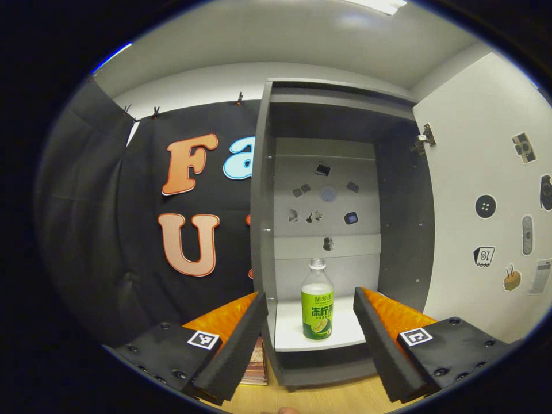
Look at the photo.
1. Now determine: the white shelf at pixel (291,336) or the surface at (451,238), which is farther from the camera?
the white shelf at pixel (291,336)
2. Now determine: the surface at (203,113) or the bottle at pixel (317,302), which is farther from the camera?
the surface at (203,113)
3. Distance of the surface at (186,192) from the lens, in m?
0.76 m
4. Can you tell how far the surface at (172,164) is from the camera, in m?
0.78 m
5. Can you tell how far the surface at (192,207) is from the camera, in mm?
746 mm
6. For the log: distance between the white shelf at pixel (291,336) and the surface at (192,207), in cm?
67 cm
